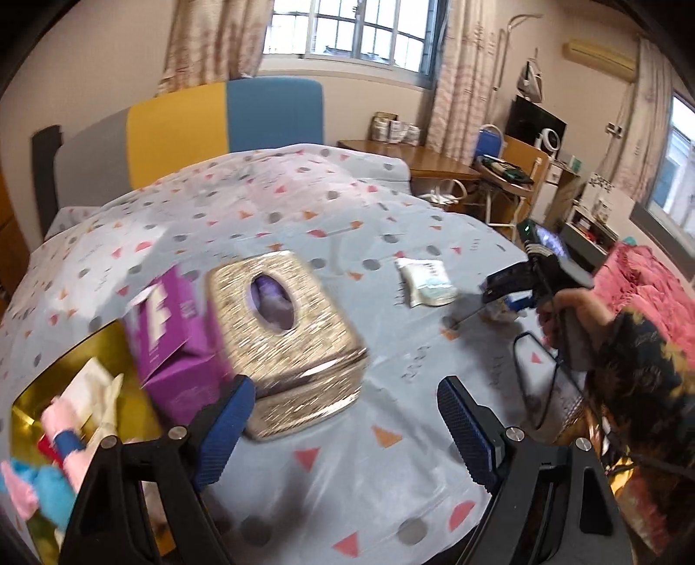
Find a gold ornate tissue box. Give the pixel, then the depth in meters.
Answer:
(284, 339), 0.211 meters

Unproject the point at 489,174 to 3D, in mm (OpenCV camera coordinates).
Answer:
(922, -826, 1381)

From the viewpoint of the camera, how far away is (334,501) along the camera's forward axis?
0.199 metres

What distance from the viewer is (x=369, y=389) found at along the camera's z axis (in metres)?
0.293

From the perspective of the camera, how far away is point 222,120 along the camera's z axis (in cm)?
70.0

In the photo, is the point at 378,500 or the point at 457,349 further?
the point at 457,349

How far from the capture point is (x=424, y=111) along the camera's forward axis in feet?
4.134

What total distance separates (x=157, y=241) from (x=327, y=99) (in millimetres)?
1089

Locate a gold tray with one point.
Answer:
[52, 369]

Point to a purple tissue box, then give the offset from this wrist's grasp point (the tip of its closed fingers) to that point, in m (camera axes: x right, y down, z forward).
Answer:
(173, 343), offset (-0.117, -0.008, 0.023)

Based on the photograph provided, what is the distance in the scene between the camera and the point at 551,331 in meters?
0.260

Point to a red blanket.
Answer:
[642,295]

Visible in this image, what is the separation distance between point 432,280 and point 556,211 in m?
2.572

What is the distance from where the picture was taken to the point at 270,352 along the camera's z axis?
20.0 cm

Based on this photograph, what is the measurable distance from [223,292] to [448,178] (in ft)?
3.517

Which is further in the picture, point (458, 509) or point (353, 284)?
point (353, 284)

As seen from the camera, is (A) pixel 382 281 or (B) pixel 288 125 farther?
(B) pixel 288 125

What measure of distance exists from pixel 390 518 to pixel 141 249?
620 mm

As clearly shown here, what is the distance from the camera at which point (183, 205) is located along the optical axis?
61.4 cm

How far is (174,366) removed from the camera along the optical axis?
16.1 centimetres

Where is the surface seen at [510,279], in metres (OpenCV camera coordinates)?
(0.221, -0.033, 0.308)
